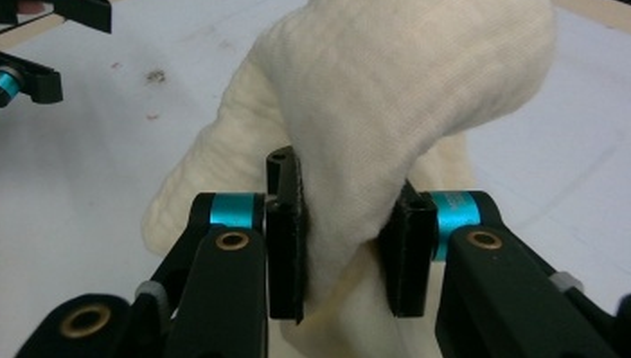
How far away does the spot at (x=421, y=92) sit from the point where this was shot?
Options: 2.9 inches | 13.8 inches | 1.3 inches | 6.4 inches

2.9 inches

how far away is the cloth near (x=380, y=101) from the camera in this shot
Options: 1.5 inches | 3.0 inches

3.0 inches

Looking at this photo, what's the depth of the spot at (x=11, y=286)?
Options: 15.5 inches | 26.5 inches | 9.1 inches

9.1 inches

